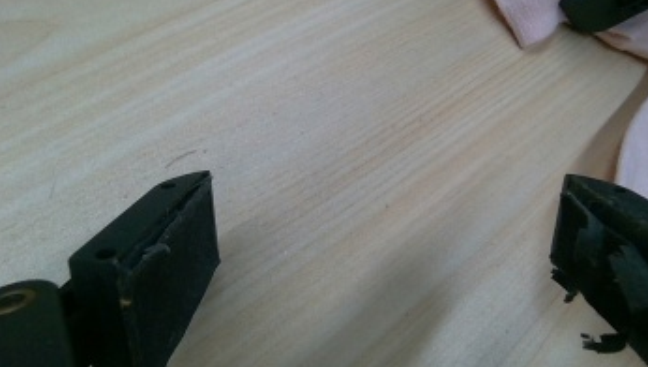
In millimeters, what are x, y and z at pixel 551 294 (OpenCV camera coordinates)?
(72, 35, 124)

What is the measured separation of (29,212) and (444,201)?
0.12 meters

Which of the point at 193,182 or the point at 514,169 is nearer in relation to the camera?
the point at 193,182

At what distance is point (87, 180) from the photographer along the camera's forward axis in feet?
0.37

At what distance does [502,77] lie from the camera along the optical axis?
156 mm

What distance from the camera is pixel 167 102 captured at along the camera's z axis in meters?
0.12

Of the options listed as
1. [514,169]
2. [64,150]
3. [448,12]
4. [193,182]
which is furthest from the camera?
[448,12]

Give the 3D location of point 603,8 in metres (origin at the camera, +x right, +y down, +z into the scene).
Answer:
(0.114, -0.071, 0.155)

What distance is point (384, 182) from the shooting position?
128 millimetres

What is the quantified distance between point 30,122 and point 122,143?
0.079ft

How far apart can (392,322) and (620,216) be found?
2.47 inches

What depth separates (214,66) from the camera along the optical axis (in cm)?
13.2

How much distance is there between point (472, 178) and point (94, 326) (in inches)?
4.46

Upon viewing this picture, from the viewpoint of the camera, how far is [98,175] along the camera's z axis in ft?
0.37

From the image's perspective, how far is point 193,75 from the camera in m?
0.13

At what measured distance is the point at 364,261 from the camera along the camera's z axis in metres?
0.12

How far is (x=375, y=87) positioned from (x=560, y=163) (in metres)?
0.07

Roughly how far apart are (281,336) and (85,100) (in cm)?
8.7

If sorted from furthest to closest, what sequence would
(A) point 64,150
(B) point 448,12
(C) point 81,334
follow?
(B) point 448,12 > (A) point 64,150 > (C) point 81,334

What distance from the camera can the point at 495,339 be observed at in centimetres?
11.5

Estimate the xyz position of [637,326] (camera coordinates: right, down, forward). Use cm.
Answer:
(5.3, 2.4, 6.6)

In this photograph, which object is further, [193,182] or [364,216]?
[364,216]

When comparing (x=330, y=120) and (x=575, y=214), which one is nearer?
(x=575, y=214)
